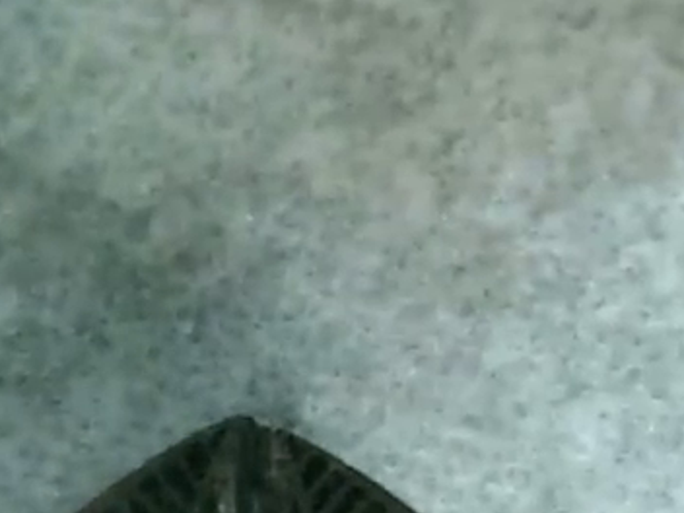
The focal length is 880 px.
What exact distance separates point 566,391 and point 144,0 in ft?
0.29

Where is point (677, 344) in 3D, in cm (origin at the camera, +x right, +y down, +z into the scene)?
(5.2, 1.4, 14.1)

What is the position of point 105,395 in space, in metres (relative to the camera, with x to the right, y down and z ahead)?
(-0.036, 0.021, 0.132)

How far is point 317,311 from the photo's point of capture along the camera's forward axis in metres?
0.14

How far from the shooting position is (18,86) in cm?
12.9

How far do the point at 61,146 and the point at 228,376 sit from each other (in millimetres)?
43

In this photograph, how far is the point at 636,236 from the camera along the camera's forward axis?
13.9cm

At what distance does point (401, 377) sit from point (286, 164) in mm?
37

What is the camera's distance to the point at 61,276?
0.428 feet

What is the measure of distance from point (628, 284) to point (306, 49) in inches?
2.41

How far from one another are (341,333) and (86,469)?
4.4 centimetres

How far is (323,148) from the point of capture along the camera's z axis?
0.13m

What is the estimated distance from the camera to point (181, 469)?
0.11 m

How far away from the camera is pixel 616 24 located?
13.7 cm

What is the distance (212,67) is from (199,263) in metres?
0.03

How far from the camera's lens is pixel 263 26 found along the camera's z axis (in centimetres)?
13.3

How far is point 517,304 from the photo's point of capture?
0.14 meters

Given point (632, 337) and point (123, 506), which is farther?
point (632, 337)

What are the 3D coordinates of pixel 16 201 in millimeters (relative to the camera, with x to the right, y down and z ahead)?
(-48, -8, 129)
